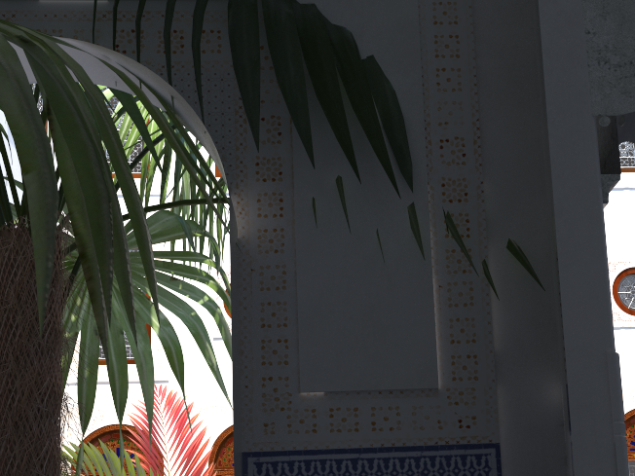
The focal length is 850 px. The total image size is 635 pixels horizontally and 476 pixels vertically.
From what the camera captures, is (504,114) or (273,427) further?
(504,114)

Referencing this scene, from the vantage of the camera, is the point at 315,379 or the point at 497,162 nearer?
the point at 315,379

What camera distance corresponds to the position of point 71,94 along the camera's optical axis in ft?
4.44

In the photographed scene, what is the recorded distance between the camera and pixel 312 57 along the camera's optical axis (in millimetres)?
1689

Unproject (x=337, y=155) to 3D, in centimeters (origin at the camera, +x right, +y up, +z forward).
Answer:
(4, 15, 170)

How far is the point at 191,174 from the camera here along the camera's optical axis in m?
1.59

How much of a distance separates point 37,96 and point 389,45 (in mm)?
919

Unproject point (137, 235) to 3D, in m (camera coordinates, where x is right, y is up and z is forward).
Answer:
(-0.31, 0.00, 1.52)

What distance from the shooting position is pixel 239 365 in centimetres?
154

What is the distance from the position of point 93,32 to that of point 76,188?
1.62 ft

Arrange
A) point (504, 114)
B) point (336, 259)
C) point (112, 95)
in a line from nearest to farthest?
point (336, 259) → point (504, 114) → point (112, 95)

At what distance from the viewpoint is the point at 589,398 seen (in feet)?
4.13

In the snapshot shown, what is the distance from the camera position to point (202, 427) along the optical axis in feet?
19.9

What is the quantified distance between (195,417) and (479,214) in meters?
4.14

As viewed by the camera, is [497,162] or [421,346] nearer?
[421,346]

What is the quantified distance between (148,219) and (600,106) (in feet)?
5.25

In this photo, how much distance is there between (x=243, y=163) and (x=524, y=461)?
78cm

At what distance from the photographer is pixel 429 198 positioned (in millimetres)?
1678

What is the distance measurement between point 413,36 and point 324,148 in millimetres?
294

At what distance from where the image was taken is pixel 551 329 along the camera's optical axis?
1602 millimetres

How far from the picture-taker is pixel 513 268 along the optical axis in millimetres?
1644

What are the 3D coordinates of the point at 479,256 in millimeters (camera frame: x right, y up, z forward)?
(309, -34, 1638)

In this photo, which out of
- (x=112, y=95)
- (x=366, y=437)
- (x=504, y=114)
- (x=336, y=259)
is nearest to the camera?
(x=366, y=437)
